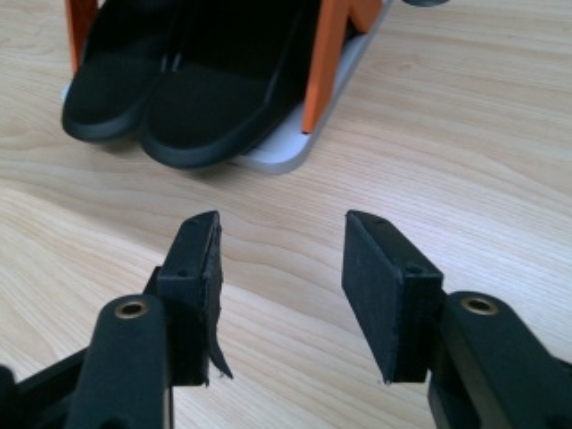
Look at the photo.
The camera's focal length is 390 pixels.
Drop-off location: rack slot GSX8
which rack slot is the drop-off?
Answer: The drop-off is rack slot GSX8.
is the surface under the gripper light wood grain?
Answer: Yes, light wood grain
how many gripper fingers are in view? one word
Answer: Two
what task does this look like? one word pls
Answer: Tidying
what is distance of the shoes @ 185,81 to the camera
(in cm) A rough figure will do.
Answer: Somewhere near 27cm.
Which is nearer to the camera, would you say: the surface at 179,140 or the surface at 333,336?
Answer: The surface at 333,336 is closer.
